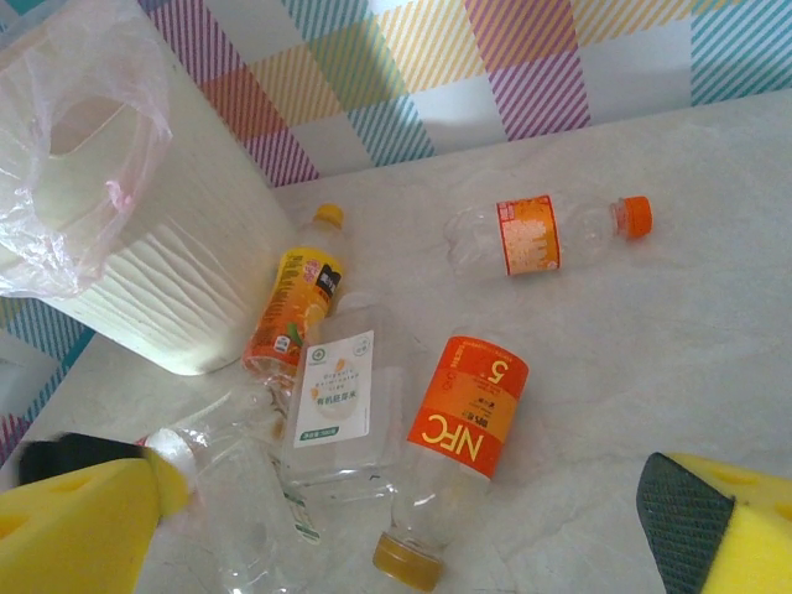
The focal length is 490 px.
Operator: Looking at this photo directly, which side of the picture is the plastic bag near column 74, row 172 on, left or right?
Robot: Left
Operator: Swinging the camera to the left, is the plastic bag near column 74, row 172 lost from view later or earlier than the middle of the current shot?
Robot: Later
